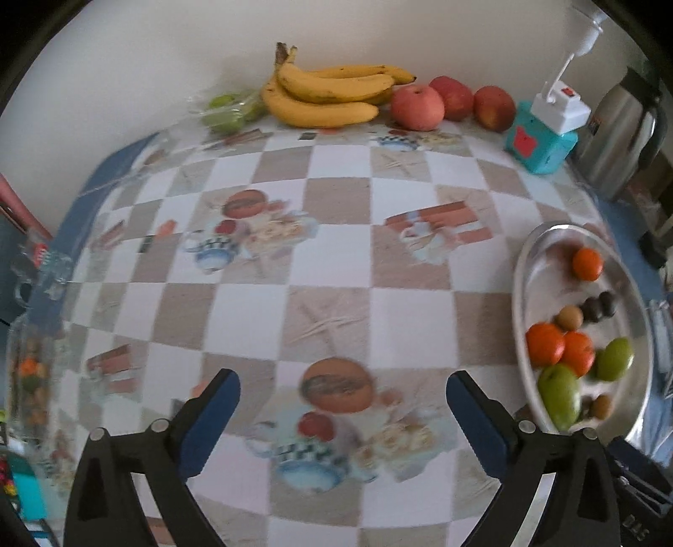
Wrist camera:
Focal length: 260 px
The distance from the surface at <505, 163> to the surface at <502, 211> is 0.107 metres.
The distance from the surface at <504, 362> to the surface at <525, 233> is 0.142 metres.
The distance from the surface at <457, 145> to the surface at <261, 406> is 0.364 metres.
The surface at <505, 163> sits 0.261 metres from the camera.
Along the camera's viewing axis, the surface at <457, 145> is 0.274 metres out.
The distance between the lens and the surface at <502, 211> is 0.226 metres.
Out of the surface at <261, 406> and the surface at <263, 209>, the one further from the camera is the surface at <263, 209>.
